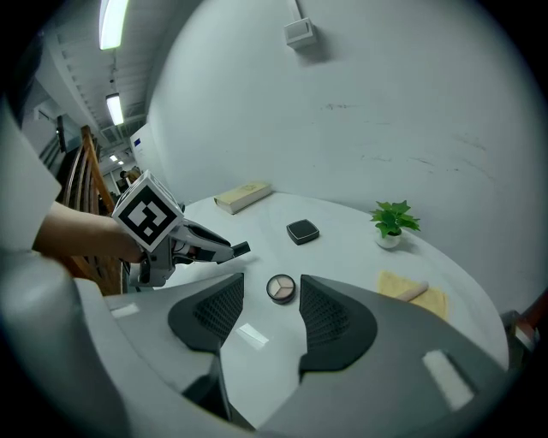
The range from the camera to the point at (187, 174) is 1229 mm.
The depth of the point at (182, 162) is 1184 mm.
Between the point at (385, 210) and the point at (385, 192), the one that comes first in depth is the point at (385, 210).
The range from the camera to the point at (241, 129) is 538 mm.
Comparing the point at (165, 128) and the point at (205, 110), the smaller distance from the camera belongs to the point at (205, 110).
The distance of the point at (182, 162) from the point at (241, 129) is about 1076 mm.
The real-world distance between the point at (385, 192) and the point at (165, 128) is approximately 2123 mm.
